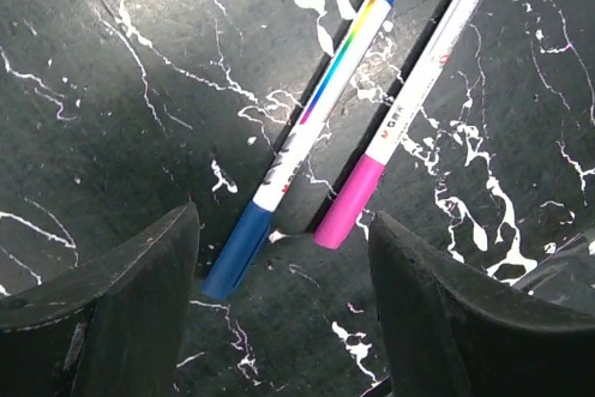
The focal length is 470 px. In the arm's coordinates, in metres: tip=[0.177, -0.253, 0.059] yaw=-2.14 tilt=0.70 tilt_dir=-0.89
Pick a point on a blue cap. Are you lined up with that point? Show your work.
Blue cap: at (248, 236)
Spot straight below the gripper: (258, 187)
Offset right in the image ~ -0.004 m
Offset up in the image ~ -0.020 m
Image right, in the arm's axes = (cos(yaw), sin(yaw)) = (cos(-2.14), sin(-2.14)) = (-0.539, -0.842)
Image up, in the arm's axes = (-sin(yaw), cos(yaw)) = (0.842, -0.539)
Move = offset right * image right + offset up * image up = -0.004 * (-0.539, -0.842) + (-0.020) * (0.842, -0.539) = (-0.015, 0.014) m
New position = tip + move = (0.177, -0.253) + (-0.015, 0.014) = (0.162, -0.239) m
Length of the move = sqrt((-0.015)**2 + 0.014**2) = 0.021 m
Lined up (within 0.02 m)? 0.021 >= 0.02, so no
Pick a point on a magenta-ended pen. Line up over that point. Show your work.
Magenta-ended pen: at (352, 198)
Spot straight below the gripper: (258, 187)
Offset right in the image ~ 0.038 m
Offset up in the image ~ -0.006 m
Image right, in the arm's axes = (cos(yaw), sin(yaw)) = (cos(-2.14), sin(-2.14)) = (-0.539, -0.842)
Image up, in the arm's axes = (-sin(yaw), cos(yaw)) = (0.842, -0.539)
Move = offset right * image right + offset up * image up = 0.038 * (-0.539, -0.842) + (-0.006) * (0.842, -0.539) = (-0.026, -0.029) m
New position = tip + move = (0.177, -0.253) + (-0.026, -0.029) = (0.151, -0.282) m
Length of the move = sqrt((-0.026)**2 + (-0.029)**2) = 0.039 m
Lined up before moving (within 0.02 m)? 0.039 >= 0.02, so no
